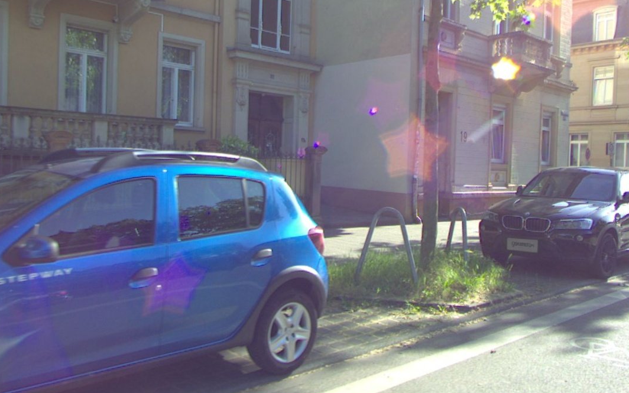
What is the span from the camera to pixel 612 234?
928cm

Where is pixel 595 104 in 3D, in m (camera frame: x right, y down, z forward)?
(15.37, -4.92, 34.11)

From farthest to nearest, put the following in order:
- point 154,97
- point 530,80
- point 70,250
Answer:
point 530,80, point 154,97, point 70,250

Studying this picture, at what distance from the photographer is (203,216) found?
189 inches

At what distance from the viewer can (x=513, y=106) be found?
1961 centimetres

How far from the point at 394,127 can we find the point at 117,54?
747 cm

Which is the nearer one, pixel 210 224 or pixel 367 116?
pixel 210 224

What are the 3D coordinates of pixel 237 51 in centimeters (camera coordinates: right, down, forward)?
(-208, -376, 1557)

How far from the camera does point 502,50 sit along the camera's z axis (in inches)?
747

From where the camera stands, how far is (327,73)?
17.8 meters

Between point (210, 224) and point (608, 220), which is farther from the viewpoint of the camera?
point (608, 220)

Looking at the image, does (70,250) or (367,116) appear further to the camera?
(367,116)

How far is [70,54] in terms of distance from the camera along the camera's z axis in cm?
1346

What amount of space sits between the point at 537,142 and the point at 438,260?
48.2 feet

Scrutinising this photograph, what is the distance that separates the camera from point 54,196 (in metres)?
3.21

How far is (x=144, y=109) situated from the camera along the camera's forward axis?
14280 millimetres

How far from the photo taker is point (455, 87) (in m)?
17.1

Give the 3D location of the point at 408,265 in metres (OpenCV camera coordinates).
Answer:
(1.16, 0.84, 7.66)

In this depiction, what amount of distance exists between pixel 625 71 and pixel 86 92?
29604 millimetres

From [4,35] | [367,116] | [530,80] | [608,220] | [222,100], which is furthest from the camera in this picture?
[530,80]

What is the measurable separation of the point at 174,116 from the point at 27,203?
484 inches

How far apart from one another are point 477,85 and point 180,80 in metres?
8.76

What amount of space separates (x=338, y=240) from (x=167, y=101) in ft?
22.4
